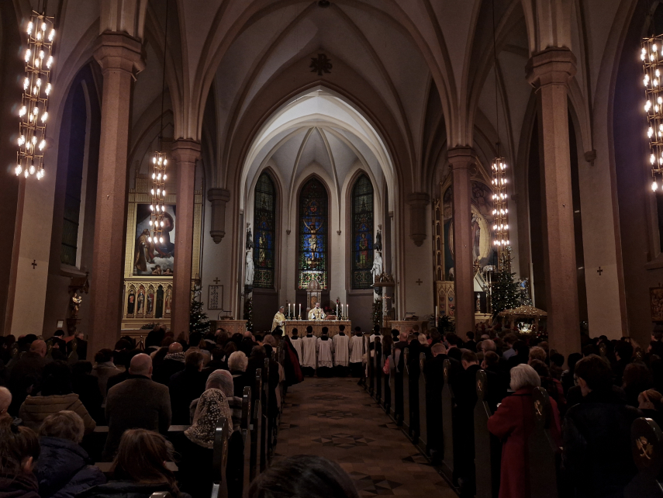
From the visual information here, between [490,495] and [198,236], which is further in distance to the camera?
[198,236]

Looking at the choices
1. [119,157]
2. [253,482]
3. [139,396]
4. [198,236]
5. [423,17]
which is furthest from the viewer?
[198,236]

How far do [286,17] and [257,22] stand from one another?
38.7 inches

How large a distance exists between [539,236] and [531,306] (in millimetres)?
2669

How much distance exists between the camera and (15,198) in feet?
36.3

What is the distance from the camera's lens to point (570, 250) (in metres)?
8.66

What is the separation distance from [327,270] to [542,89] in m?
20.8

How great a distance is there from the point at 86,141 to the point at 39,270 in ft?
18.5

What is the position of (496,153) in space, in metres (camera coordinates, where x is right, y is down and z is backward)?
(5.35, -3.08, -17.91)

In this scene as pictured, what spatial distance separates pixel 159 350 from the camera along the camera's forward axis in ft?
21.6

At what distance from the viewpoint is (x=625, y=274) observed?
13.1m

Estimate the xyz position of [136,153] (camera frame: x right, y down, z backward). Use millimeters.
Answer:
(-7137, -3483, -20281)

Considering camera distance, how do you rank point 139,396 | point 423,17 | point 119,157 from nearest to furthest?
point 139,396 → point 119,157 → point 423,17

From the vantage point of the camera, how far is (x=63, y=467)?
8.47 feet

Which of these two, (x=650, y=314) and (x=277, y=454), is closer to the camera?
(x=277, y=454)

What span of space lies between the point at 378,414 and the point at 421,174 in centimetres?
1294

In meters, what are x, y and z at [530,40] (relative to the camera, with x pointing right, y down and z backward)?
(3.41, -3.56, -9.46)

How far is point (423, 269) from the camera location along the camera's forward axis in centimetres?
2084

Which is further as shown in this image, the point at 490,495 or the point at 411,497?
the point at 411,497

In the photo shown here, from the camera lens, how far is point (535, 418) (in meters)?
3.21

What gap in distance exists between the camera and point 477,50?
48.2 feet

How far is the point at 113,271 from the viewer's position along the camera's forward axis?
8328mm

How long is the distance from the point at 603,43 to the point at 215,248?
14.3 meters
